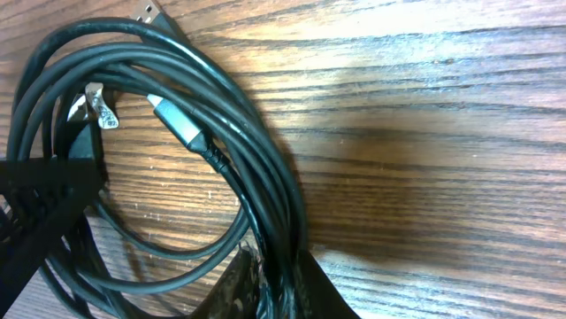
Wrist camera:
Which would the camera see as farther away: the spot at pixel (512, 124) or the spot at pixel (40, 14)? the spot at pixel (40, 14)
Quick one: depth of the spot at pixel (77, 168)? 0.125 metres
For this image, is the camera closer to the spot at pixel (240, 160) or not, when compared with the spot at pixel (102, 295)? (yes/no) yes
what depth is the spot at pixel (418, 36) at 0.090 metres
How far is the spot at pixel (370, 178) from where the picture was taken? 0.100 metres
